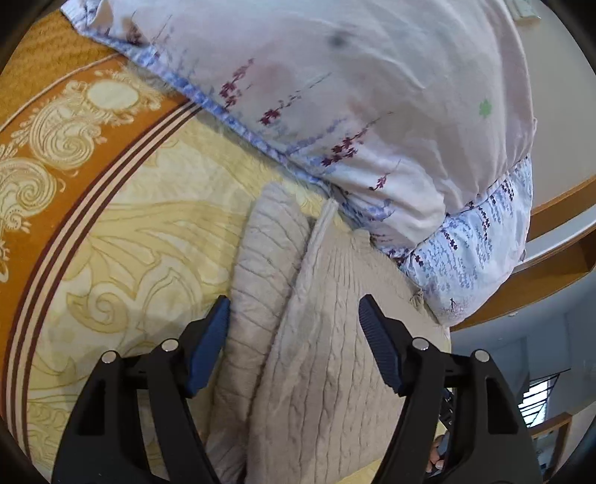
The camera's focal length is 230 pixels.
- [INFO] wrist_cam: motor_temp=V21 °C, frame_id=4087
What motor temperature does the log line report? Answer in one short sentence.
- The log line reports a motor temperature of V21 °C.
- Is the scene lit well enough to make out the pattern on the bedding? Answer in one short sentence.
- Yes, the light is good enough to see the pattern clearly.
- Let me know the depth of the spot at 282,331. Give it in cm.
- Looks like 11.3cm.
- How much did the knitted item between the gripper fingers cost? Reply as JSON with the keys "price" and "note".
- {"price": null, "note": "The photo does not show what it cost, so I can't tell."}
- How far is the spot seen at 265,261 from me, looking through this camera, in cm?
- It's about 12.7cm away.
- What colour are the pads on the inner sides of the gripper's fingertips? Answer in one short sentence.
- The pads are dark blue.
